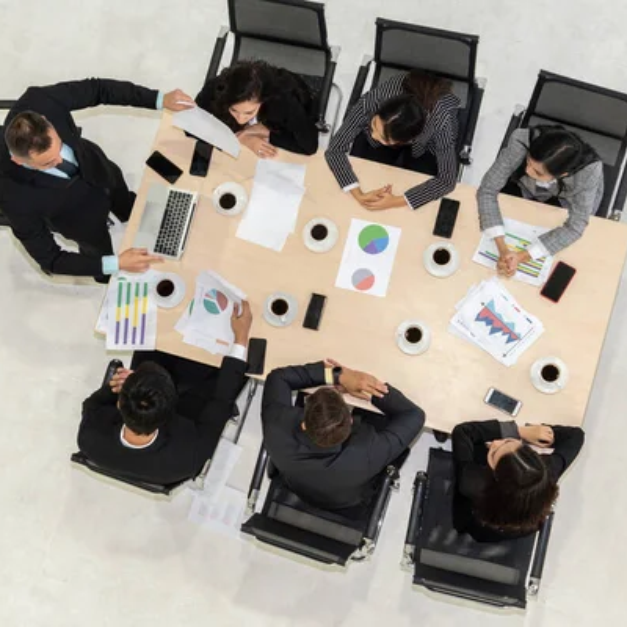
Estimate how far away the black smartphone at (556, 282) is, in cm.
318.6
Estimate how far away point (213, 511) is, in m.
3.932
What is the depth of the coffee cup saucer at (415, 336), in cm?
318.9
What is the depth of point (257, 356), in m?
3.252
